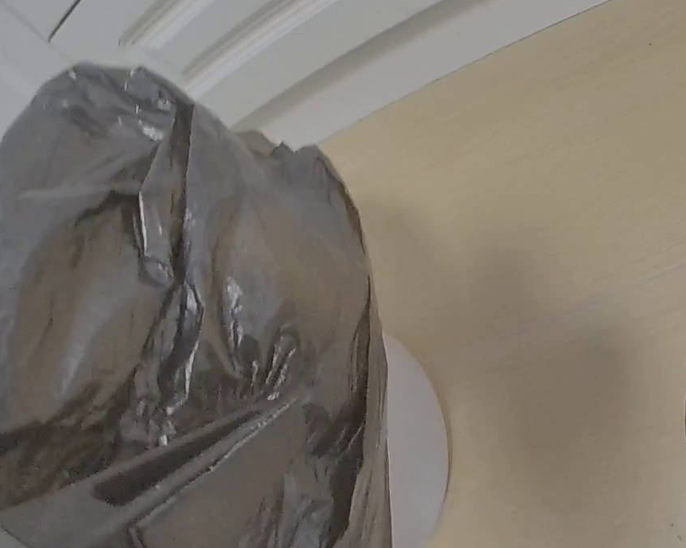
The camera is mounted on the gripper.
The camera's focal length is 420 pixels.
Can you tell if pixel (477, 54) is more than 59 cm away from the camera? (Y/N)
N.
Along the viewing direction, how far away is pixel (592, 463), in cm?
Approx. 19.4 cm.
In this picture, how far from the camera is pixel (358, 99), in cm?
Approx. 39.3 cm.
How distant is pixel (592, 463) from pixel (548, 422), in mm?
Approx. 34 mm.
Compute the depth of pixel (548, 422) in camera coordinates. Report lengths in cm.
Approx. 21.7 cm.
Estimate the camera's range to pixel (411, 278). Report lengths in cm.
Approx. 31.3 cm.
